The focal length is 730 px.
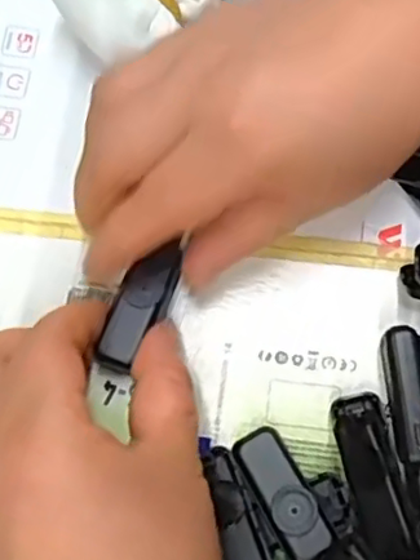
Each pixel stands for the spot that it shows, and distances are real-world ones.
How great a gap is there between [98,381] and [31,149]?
96 millimetres

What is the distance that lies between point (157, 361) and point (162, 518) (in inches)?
2.15

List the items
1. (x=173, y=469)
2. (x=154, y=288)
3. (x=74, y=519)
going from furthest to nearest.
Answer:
1. (x=154, y=288)
2. (x=173, y=469)
3. (x=74, y=519)

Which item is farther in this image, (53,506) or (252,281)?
(252,281)

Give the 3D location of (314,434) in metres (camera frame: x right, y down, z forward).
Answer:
(0.037, 0.054, 0.262)

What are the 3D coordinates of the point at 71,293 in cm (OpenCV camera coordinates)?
(-5.2, 0.5, 28.2)

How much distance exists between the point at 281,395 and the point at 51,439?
3.67 inches

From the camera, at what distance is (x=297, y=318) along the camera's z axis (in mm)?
272

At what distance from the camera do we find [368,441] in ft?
0.840

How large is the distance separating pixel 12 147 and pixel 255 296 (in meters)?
0.115

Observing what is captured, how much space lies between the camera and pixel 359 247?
275 mm

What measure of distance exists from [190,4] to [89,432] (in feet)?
0.551

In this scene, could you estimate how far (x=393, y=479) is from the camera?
250 mm

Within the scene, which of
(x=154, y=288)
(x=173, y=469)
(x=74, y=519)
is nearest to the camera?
(x=74, y=519)

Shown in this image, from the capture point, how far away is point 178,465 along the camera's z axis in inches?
8.79

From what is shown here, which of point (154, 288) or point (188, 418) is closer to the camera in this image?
point (188, 418)

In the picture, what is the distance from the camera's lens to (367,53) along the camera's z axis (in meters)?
0.207

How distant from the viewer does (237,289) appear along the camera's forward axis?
0.277m

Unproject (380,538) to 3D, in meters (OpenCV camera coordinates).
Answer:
(0.055, 0.082, 0.241)

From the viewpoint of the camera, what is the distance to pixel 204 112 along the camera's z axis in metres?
0.213

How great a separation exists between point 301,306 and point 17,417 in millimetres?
112

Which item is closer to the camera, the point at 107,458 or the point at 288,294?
the point at 107,458

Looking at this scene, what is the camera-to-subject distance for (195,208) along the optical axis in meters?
0.223
